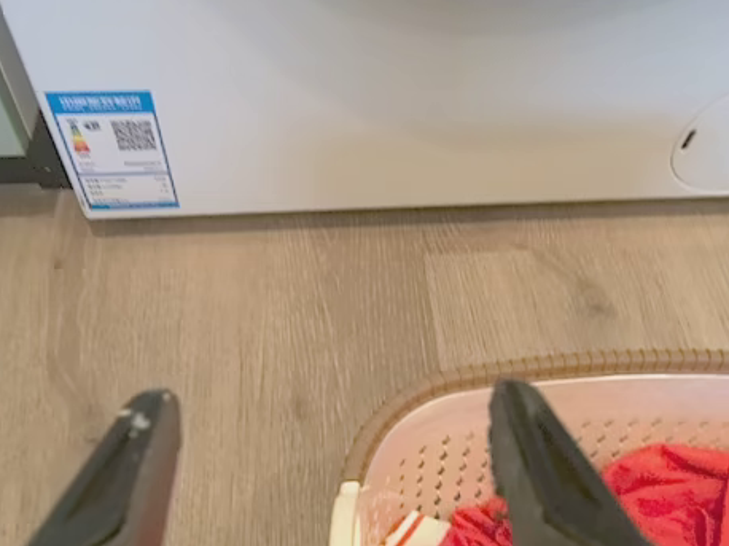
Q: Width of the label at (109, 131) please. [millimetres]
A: 73 millimetres.
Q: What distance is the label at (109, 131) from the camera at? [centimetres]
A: 52.9 centimetres.
